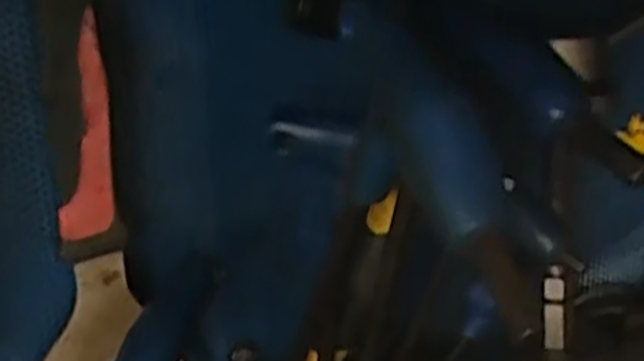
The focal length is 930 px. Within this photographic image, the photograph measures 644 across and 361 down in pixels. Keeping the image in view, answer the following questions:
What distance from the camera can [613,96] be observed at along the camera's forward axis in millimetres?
526

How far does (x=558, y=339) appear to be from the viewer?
0.556 meters

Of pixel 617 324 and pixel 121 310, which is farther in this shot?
pixel 617 324

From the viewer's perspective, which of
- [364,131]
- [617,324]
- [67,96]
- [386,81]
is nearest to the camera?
[386,81]

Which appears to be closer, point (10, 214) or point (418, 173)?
point (418, 173)

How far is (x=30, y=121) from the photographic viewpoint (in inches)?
17.04

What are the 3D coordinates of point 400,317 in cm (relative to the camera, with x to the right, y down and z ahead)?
(4.3, 7.6, 51.0)

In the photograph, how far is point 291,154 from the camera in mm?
397

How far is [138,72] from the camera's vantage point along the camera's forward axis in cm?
46.2

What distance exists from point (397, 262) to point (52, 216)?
0.555 feet

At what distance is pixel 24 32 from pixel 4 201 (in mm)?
79

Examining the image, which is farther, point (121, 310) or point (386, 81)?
point (121, 310)

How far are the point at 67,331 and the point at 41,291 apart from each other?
0.024m

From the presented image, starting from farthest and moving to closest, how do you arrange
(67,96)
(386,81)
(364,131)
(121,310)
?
(121,310) > (67,96) > (364,131) > (386,81)

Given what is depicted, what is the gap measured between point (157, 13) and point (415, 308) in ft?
0.674

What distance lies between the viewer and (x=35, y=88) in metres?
0.428

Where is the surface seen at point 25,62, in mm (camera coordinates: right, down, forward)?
(-134, -53, 423)

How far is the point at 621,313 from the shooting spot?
24.19 inches

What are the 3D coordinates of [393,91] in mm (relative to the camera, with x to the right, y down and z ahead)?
(26, -32, 335)

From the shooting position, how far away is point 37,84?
427 millimetres

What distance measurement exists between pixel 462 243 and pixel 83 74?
0.622 ft

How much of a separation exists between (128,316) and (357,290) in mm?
119

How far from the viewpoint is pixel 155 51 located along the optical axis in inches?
18.08
